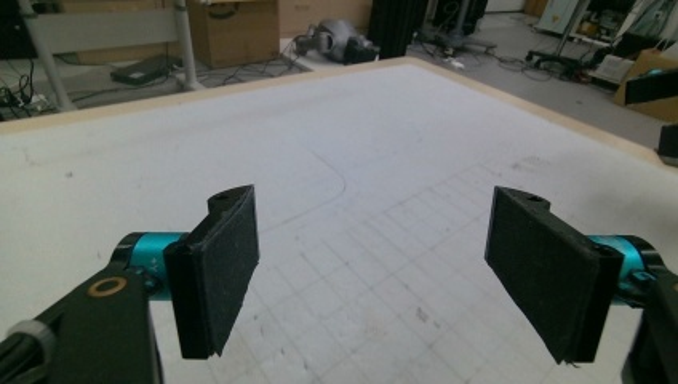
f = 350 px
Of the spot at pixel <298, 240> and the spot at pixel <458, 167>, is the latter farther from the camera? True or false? true
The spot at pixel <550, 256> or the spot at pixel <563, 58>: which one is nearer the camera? The spot at pixel <550, 256>, by the look of it.
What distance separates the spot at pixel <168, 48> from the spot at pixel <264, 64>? 61.1 cm or so.
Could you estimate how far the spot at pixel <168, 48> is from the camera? Estimated at 214.5 cm.
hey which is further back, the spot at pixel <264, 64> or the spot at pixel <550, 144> Looks like the spot at pixel <264, 64>.
